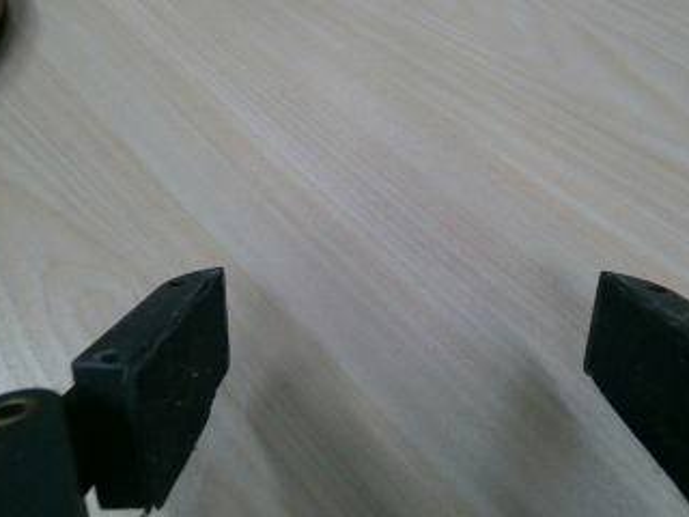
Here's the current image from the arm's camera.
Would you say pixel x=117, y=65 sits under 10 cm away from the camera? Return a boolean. False
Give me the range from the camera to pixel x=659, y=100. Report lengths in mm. Around 153 mm
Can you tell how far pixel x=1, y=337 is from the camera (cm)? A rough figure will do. Around 12 cm
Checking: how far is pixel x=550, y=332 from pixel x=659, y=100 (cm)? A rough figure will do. Around 10 cm
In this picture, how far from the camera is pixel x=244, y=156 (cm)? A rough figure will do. Around 14 cm
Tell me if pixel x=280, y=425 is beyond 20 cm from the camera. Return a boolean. False
